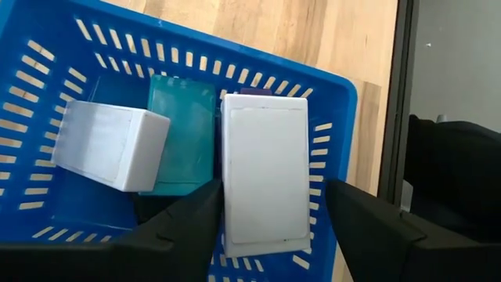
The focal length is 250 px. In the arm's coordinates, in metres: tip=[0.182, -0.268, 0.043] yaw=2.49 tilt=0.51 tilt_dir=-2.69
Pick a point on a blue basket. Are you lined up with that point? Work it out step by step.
Blue basket: pixel (84, 48)
Where the gripper would land: (276, 187)
Error right in the picture ~ -0.090 m
Error up in the picture ~ 0.071 m
Picture right, in the arm's axes = (cos(yaw), sin(yaw)) = (cos(2.49), sin(2.49)) = (-0.795, 0.606)
Picture up, in the arm's axes = (-sin(yaw), cos(yaw)) = (-0.606, -0.795)
Move = error right * picture right + error up * picture up = -0.090 * (-0.795, 0.606) + 0.071 * (-0.606, -0.795) = (0.029, -0.111) m
New position = tip + move = (0.182, -0.268) + (0.029, -0.111) = (0.211, -0.379) m
Distance to move = sqrt(0.029**2 + (-0.111)**2) = 0.115 m
Lined up (within 0.02 m)? 0.115 >= 0.02, so no
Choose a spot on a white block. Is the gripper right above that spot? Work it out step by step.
White block: pixel (112, 136)
Where the gripper would land: (276, 187)
Error right in the picture ~ -0.068 m
Error up in the picture ~ 0.022 m
Picture right, in the arm's axes = (cos(yaw), sin(yaw)) = (cos(2.49), sin(2.49)) = (-0.795, 0.606)
Picture up, in the arm's axes = (-sin(yaw), cos(yaw)) = (-0.606, -0.795)
Move = error right * picture right + error up * picture up = -0.068 * (-0.795, 0.606) + 0.022 * (-0.606, -0.795) = (0.041, -0.059) m
New position = tip + move = (0.182, -0.268) + (0.041, -0.059) = (0.223, -0.327) m
Distance to move = sqrt(0.041**2 + (-0.059)**2) = 0.072 m
Lined up (within 0.02 m)? 0.072 >= 0.02, so no
